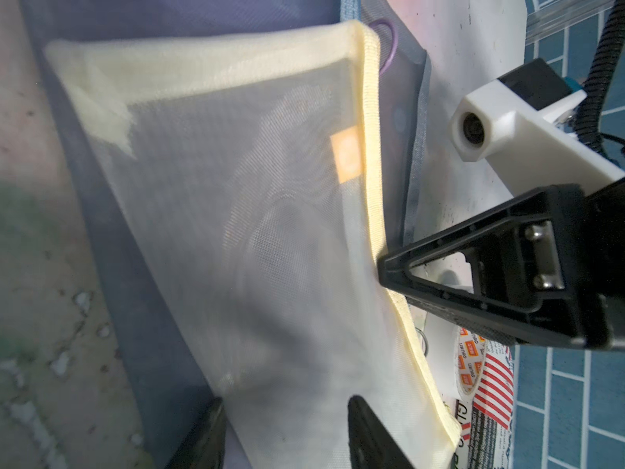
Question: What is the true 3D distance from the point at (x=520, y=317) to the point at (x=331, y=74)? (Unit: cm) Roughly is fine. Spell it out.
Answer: Thirteen centimetres

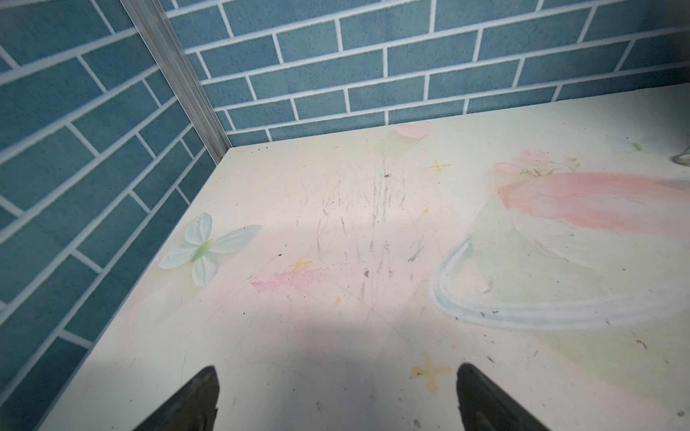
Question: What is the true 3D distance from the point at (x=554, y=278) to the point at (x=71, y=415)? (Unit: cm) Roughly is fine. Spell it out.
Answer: Thirty-seven centimetres

